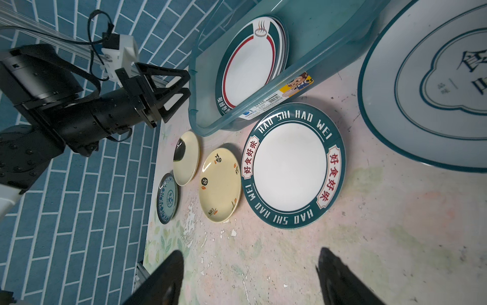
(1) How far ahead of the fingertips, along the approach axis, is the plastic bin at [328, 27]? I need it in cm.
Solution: 27 centimetres
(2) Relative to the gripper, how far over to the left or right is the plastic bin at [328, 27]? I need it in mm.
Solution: Right by 129 millimetres
